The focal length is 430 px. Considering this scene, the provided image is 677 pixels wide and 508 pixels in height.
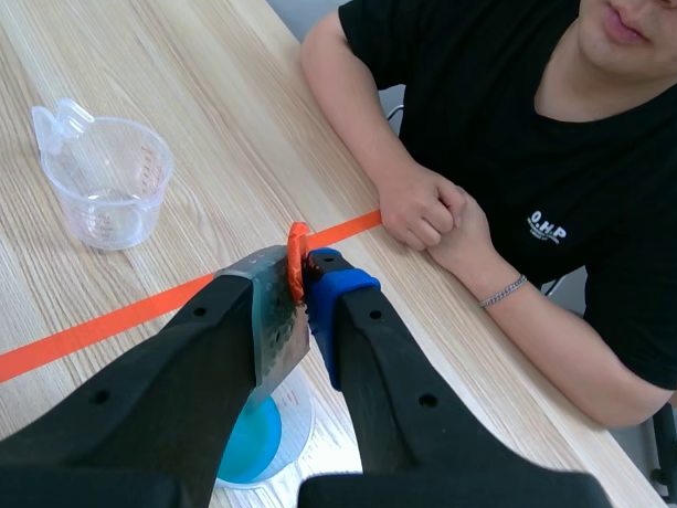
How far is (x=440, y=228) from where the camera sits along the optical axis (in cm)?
51.0

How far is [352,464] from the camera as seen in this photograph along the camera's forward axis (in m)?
0.385

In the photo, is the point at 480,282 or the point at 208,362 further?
the point at 480,282

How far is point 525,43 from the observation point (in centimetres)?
50.1

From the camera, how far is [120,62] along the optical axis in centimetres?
51.5

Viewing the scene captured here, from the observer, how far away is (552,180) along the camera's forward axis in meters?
0.520

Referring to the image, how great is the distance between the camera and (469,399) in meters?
0.470

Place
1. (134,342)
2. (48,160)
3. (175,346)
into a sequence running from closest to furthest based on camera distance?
1. (175,346)
2. (48,160)
3. (134,342)

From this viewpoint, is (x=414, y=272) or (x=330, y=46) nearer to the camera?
(x=414, y=272)

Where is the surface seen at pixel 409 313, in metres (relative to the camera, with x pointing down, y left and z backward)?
(0.068, -0.082, -0.499)

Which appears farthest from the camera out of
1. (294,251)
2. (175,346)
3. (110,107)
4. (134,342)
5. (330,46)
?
(330,46)

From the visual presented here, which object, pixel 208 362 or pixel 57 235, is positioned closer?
pixel 208 362

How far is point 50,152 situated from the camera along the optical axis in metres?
0.334

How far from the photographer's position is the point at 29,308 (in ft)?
1.117

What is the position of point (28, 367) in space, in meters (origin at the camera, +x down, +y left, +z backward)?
(0.084, 0.231, -0.319)

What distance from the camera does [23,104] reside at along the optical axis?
0.432m

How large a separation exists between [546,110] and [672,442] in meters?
1.723

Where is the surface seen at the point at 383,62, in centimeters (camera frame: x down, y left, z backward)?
(-26.5, -6.3, -59.5)

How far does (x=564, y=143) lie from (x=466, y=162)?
12.6 centimetres

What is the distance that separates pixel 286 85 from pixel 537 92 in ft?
1.104

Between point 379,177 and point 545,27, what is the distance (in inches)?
10.10

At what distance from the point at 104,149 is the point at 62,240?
88mm

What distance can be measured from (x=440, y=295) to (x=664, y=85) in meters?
0.322
